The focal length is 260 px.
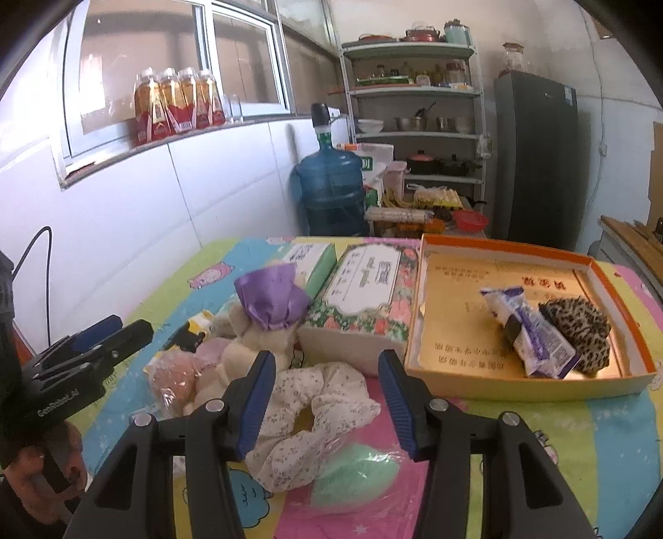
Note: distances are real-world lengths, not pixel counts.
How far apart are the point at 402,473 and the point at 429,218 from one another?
0.921m

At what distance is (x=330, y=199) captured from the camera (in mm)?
949

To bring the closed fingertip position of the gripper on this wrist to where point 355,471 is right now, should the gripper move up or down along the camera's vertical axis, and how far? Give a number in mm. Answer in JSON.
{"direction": "down", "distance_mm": 62}

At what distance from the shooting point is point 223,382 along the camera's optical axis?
0.574 feet

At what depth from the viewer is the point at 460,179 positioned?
1.594 m

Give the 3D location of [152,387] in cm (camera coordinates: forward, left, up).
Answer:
(16.7, 15.0, -8.3)

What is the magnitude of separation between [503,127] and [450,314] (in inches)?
78.41

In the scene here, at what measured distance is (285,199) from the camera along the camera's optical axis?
91.1cm

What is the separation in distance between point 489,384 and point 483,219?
112.2 centimetres

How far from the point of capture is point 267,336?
0.179m

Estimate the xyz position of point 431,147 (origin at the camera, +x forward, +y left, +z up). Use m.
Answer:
(1.755, -0.861, 1.184)

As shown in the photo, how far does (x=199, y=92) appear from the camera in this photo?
42.3 cm

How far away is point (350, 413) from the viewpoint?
13.4 cm

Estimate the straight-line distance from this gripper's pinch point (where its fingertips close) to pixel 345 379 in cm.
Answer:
6.3

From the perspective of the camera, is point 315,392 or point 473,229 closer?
point 315,392

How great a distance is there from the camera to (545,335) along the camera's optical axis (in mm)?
160

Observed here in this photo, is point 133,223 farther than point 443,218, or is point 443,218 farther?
point 443,218

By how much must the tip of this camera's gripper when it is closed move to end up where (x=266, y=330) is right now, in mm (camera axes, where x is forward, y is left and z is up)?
(49, 46, 8)

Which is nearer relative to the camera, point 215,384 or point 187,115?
point 215,384

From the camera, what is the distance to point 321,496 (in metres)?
0.107

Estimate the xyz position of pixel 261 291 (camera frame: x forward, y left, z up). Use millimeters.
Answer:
(172, 46, -1)

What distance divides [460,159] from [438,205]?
0.881 metres

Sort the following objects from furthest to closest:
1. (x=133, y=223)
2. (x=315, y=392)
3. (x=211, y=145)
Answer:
(x=211, y=145) > (x=133, y=223) > (x=315, y=392)

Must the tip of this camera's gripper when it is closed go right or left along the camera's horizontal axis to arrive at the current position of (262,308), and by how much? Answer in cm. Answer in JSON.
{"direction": "left", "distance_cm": 4.7}

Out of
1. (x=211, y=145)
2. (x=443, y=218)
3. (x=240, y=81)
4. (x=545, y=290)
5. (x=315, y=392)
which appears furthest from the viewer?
(x=443, y=218)

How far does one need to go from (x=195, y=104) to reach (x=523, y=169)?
1.841 metres

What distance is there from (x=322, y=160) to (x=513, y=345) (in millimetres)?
904
